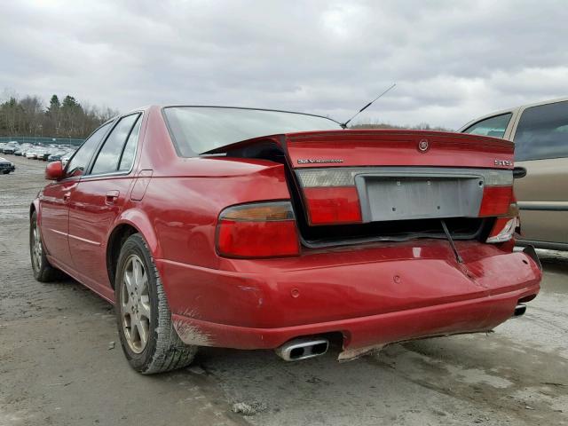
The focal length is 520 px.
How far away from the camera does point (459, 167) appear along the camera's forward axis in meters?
2.48

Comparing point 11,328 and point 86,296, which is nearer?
point 11,328

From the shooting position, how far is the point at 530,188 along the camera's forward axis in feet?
16.6

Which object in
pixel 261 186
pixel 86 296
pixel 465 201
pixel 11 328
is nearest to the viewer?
pixel 261 186

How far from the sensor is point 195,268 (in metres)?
2.21

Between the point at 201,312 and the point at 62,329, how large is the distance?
178 cm

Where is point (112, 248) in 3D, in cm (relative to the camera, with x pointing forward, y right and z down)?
(313, -104, 21)

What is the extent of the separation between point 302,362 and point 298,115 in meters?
1.83

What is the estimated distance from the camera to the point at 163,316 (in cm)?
251

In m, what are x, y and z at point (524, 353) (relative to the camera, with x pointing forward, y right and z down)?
(3.08, 1.44, 0.84)

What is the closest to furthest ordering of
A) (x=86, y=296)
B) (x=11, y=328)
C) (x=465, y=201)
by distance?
(x=465, y=201) < (x=11, y=328) < (x=86, y=296)

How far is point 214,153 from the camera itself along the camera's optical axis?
2.51 m

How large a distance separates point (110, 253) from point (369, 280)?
5.74 ft

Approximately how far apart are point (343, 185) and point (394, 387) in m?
1.12

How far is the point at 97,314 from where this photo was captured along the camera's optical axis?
388 centimetres

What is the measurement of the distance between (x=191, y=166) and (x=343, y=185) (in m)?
0.74

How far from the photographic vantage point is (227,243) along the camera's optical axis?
2078mm

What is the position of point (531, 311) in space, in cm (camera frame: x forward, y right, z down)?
(394, 189, 75)

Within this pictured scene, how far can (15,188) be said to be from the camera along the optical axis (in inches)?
781

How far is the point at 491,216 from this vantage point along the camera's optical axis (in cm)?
263

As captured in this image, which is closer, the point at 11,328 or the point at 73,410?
the point at 73,410

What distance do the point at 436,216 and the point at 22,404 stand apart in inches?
84.3
